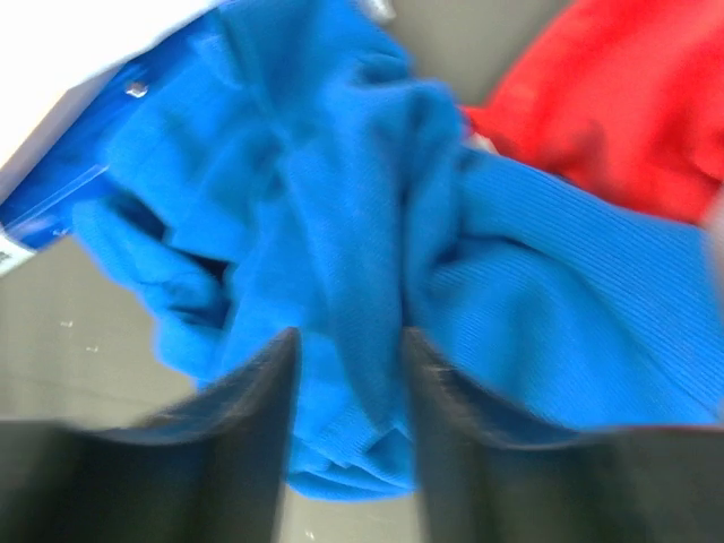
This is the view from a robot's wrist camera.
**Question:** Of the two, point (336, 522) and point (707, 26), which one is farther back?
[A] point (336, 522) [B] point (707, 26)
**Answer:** [A]

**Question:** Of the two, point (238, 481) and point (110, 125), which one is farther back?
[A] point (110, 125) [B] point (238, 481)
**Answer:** [A]

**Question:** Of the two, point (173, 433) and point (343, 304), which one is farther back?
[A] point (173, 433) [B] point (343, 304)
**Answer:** [B]

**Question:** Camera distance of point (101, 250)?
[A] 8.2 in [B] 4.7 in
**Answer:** [A]

